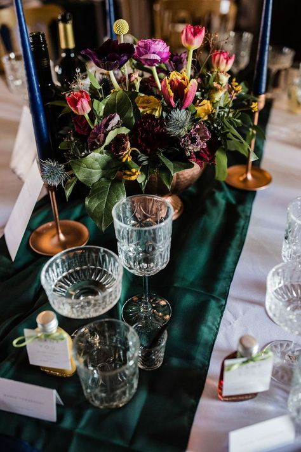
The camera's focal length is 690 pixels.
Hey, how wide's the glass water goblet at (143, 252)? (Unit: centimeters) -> 6.9 cm
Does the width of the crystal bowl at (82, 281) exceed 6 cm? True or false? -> true
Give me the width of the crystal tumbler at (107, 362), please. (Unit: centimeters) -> Maybe 7.7 cm.
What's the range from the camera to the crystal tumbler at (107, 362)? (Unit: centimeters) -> The camera is 88.5 cm from the crystal tumbler at (107, 362).
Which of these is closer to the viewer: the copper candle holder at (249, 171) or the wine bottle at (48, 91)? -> Should be the wine bottle.
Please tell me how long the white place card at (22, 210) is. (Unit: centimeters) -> About 14.3 cm.
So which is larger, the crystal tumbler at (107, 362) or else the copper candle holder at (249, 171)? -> The copper candle holder.
